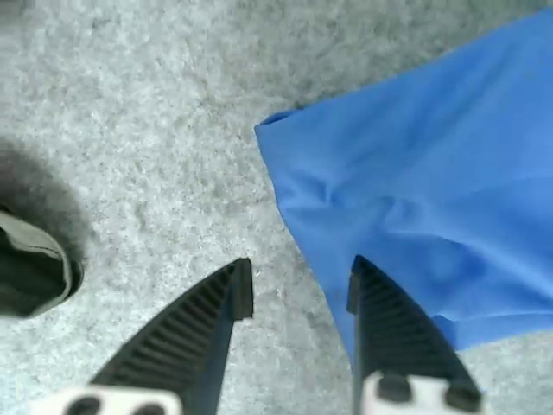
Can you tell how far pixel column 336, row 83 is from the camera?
Along the camera's viewing axis, pixel column 336, row 83 is 15.1 centimeters out.
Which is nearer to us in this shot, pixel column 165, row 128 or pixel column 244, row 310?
Of pixel column 165, row 128 and pixel column 244, row 310, the shallower in depth is pixel column 244, row 310.
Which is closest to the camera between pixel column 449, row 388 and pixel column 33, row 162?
Of the two, pixel column 449, row 388 and pixel column 33, row 162, the one nearest the camera is pixel column 449, row 388.
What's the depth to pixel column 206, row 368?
The distance from the camera to pixel column 206, row 368 comes out to 8.8 centimeters.
